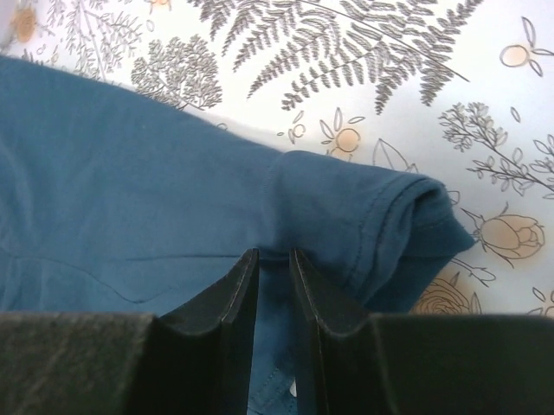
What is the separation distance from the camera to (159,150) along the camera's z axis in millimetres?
191

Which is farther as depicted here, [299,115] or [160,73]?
[160,73]

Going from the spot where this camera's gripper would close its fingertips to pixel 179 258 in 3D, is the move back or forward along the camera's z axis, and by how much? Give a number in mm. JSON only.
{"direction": "forward", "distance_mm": 29}

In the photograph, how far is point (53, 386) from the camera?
0.030 metres

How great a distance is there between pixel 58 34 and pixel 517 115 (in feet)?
0.993

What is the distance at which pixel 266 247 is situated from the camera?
14.8cm

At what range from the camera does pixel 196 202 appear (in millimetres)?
176

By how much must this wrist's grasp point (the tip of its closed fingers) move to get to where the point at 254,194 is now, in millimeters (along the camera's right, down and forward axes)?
(-9, -27, 8)

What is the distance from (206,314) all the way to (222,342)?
0.041 ft

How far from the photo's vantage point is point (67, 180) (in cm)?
22.7

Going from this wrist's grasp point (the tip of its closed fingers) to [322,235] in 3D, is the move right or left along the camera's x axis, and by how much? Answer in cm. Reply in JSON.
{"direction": "right", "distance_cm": 1.8}

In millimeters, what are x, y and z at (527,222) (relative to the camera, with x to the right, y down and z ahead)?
(88, 4, 119)

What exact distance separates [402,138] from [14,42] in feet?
1.079

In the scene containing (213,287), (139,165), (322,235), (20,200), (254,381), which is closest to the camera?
(213,287)

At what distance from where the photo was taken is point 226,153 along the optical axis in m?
0.169

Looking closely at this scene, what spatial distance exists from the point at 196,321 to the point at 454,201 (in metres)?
0.107

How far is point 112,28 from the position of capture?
226 mm

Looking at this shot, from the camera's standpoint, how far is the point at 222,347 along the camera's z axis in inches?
2.58

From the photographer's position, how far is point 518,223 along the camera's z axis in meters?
0.120

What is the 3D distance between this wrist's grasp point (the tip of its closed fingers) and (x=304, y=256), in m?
0.022

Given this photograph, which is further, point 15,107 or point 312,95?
point 15,107

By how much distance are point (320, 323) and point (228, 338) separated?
20 mm

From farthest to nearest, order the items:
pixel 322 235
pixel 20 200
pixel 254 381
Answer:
pixel 20 200 → pixel 254 381 → pixel 322 235

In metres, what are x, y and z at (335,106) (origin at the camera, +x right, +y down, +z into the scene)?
(0.026, -0.047, 0.153)

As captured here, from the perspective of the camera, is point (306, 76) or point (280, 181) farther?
point (306, 76)

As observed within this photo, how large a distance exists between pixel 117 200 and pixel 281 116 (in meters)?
0.113

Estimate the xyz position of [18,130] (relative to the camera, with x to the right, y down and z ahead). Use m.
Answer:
(-0.194, -0.061, 0.252)
